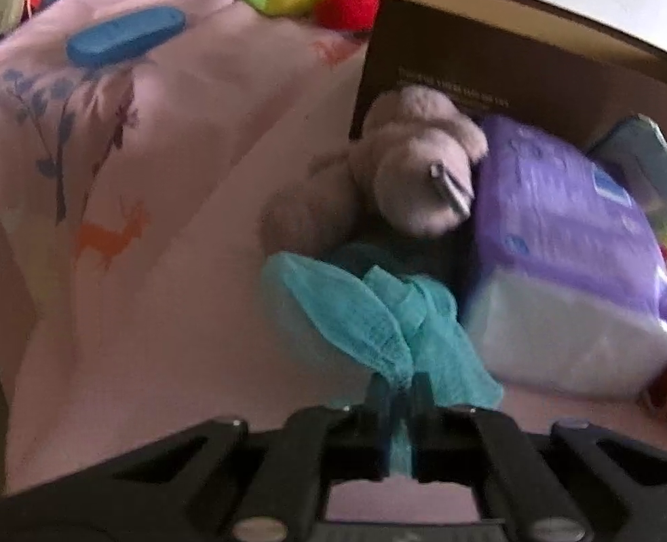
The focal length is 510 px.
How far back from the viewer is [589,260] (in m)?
0.186

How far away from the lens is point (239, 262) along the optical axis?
246 mm

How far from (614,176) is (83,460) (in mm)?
310

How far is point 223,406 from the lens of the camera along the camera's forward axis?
185 millimetres

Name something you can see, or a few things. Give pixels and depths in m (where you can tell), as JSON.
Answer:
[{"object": "mauve plush toy", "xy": [414, 162], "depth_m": 0.192}, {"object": "teal mesh cloth", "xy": [374, 315]}, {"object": "blue case", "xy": [123, 33], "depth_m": 0.452}, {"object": "purple tissue pack", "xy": [564, 244], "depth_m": 0.192}]

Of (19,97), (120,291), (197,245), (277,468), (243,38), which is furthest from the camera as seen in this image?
(243,38)

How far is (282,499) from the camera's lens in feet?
0.224

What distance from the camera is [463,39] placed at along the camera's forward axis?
0.920 feet

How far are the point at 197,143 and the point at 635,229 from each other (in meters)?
0.305

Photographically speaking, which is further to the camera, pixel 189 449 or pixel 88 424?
pixel 88 424

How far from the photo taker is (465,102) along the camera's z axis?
309mm

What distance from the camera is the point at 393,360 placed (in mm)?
136

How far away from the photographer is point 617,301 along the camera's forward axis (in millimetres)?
174

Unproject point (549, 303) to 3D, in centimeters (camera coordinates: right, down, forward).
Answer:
(8.2, 1.3, 18.0)

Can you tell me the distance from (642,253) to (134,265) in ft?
1.006

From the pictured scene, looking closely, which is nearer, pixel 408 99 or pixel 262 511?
pixel 262 511

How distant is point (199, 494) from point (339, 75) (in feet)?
1.484

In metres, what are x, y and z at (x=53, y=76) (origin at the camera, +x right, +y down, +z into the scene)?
(-0.285, -0.186, 0.417)
